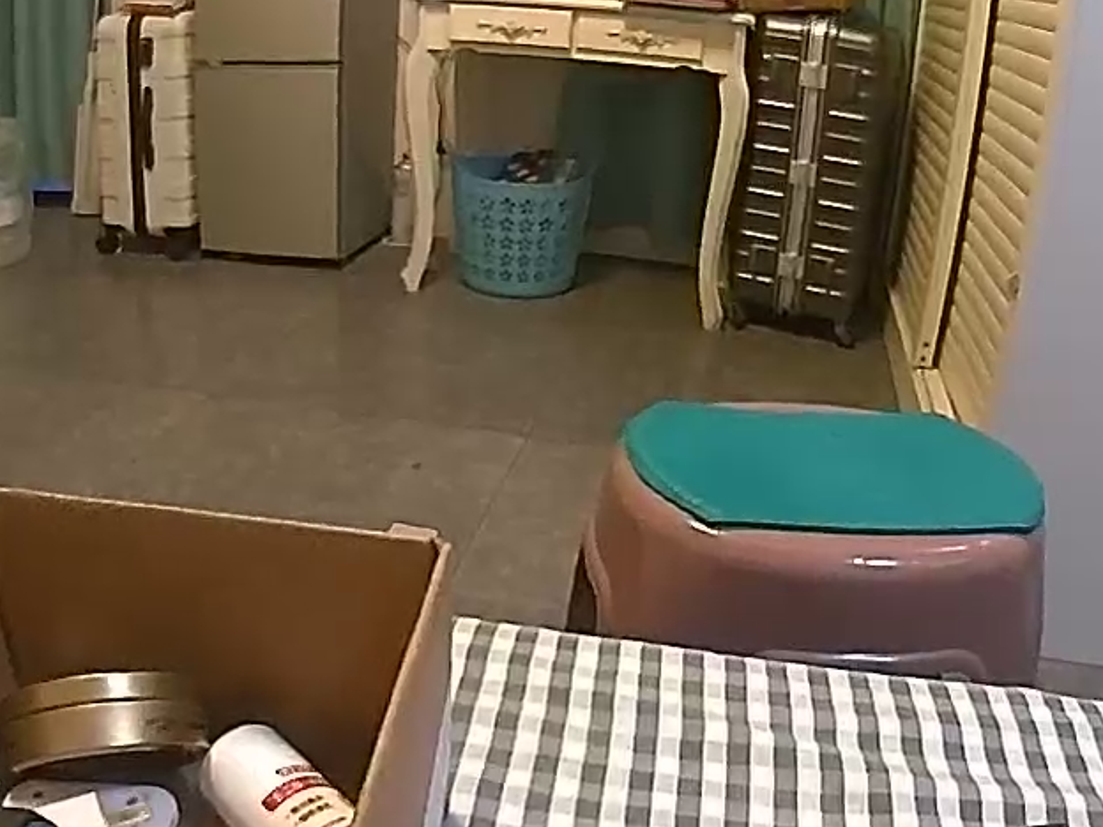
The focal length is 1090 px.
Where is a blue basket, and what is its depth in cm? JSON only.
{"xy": [518, 232], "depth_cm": 249.3}
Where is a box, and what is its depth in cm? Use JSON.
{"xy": [322, 631], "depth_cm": 36.9}
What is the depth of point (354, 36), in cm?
247.1
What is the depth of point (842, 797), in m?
0.41
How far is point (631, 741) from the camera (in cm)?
43.4
